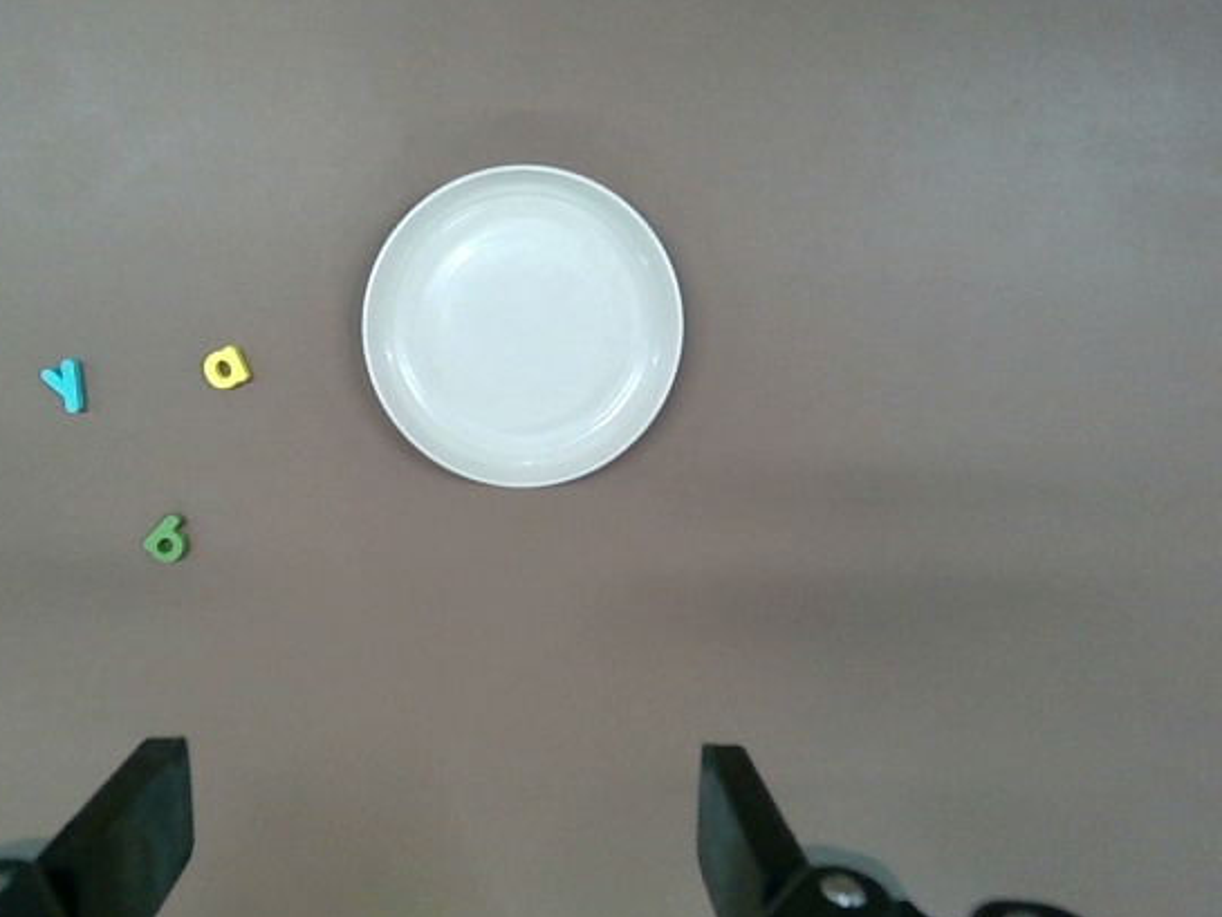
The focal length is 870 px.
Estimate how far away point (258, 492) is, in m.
0.587
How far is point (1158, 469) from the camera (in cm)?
57.0
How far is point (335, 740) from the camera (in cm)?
62.4
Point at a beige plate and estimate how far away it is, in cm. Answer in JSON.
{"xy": [525, 323], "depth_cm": 55.7}
